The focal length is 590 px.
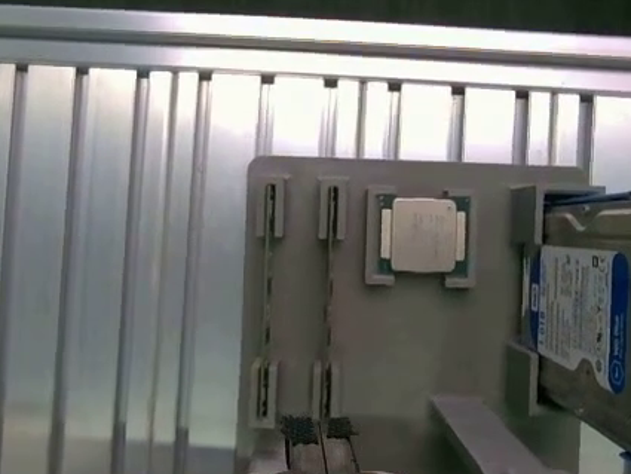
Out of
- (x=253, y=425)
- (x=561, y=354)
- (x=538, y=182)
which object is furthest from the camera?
(x=538, y=182)

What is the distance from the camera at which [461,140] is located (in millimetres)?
367

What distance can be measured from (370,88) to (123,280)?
7.72 inches

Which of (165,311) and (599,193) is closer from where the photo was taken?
(599,193)

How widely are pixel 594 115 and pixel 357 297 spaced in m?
0.187

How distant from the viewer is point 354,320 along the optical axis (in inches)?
14.05

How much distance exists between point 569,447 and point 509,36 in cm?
25.5

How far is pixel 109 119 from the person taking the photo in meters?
0.363

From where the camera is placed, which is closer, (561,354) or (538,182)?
(561,354)

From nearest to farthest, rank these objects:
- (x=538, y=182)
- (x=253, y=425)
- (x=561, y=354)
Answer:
1. (x=561, y=354)
2. (x=253, y=425)
3. (x=538, y=182)

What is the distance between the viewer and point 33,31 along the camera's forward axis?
0.362 meters

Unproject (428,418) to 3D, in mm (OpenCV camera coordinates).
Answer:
(68, 109, 358)

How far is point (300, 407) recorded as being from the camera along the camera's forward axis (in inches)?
13.97

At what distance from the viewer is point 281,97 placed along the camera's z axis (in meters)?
0.364

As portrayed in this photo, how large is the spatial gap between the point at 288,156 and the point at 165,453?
0.200 meters

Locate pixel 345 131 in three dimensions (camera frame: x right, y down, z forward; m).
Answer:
(0.018, -0.066, 0.365)

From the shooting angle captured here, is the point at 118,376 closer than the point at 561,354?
No

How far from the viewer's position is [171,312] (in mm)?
364

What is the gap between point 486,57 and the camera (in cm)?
36.8

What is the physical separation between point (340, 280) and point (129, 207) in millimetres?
140

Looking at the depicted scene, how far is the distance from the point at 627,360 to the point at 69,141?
32.6 cm

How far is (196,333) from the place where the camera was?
0.363m

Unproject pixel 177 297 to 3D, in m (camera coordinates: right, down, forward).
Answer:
(-0.086, 0.038, 0.364)
